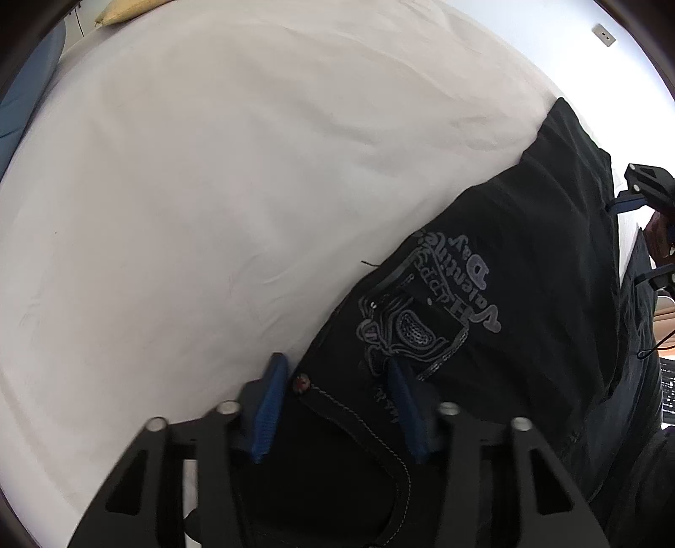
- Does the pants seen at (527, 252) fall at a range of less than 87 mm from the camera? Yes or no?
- No.
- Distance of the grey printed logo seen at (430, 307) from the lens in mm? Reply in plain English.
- The depth is 125 mm.
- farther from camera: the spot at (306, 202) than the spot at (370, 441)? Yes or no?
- Yes.
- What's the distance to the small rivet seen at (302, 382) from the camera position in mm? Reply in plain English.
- 116 mm, roughly.
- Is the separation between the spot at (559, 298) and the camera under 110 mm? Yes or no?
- No.
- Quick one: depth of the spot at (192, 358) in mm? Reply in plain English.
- Around 126 mm.
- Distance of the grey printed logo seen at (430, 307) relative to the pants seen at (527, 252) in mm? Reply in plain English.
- approx 99 mm
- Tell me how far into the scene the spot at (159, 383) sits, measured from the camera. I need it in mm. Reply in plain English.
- About 120 mm from the camera.
